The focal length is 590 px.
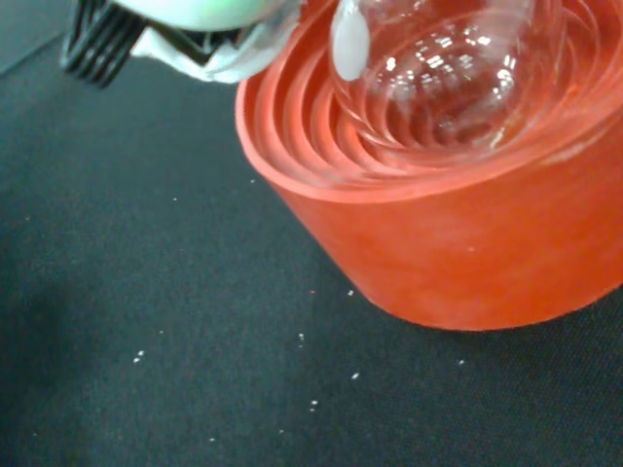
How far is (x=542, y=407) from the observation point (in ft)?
0.39

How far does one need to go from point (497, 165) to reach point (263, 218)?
0.11 meters

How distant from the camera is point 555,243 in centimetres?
10.8

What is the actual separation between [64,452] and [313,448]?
0.257ft

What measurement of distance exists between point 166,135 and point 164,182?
0.03m

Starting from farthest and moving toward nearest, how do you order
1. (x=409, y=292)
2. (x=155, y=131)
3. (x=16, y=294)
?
1. (x=155, y=131)
2. (x=16, y=294)
3. (x=409, y=292)

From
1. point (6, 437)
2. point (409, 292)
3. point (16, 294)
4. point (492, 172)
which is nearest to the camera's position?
point (492, 172)

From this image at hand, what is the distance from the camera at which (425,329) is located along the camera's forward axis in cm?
14.1

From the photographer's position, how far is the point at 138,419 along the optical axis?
164 millimetres

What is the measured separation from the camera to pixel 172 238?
0.667 feet

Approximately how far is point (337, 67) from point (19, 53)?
1.049 ft

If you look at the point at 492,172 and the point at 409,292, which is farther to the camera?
the point at 409,292

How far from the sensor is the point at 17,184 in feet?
0.91

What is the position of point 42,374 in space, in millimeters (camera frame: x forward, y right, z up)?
(192, -87, -45)

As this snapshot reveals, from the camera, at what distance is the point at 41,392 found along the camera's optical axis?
0.19m

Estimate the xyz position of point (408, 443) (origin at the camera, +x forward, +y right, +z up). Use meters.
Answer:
(0.127, 0.020, -0.045)

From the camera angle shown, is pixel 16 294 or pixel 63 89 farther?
pixel 63 89

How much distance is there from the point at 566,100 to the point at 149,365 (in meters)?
0.13

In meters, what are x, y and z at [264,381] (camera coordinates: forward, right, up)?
(0.153, -0.013, -0.038)

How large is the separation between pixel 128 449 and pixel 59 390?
0.130 ft

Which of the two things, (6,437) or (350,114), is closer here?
(350,114)

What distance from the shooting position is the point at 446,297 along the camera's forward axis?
12.3 centimetres

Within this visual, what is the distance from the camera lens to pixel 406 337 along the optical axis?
142mm
